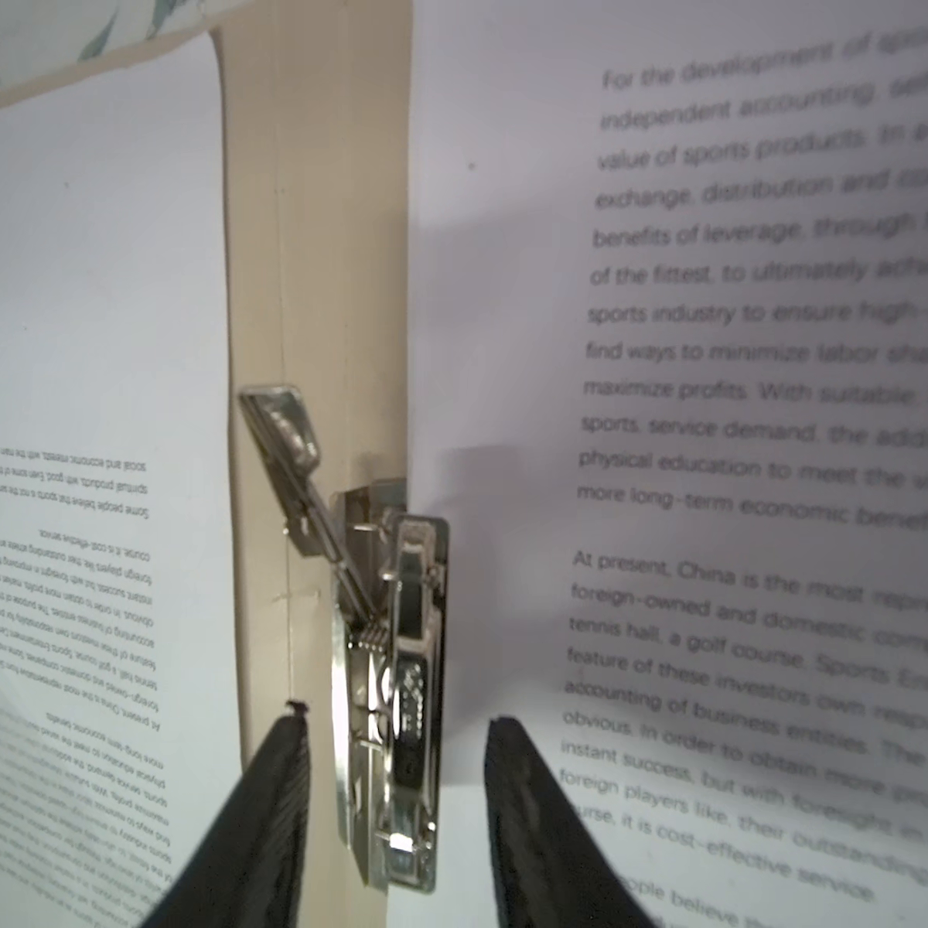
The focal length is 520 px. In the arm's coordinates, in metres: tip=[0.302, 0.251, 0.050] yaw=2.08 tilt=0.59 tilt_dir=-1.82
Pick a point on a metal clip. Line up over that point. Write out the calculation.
Metal clip: at (396, 762)
Where the gripper would land: (405, 731)
Offset right in the image ≈ -0.002 m
Offset up in the image ≈ -0.006 m
Image right, in the arm's axes = (cos(yaw), sin(yaw)) = (cos(2.08), sin(2.08)) = (-0.487, 0.873)
Image up, in the arm's axes = (-sin(yaw), cos(yaw)) = (-0.873, -0.487)
Move = offset right * image right + offset up * image up = -0.002 * (-0.487, 0.873) + (-0.006) * (-0.873, -0.487) = (0.006, 0.001) m
Goal = tip + move = (0.302, 0.251) + (0.006, 0.001) = (0.308, 0.252) m
Length of the move = sqrt(0.006^2 + 0.001^2) = 0.006 m
Lined up already (within 0.02 m)? 0.006 < 0.02, so yes
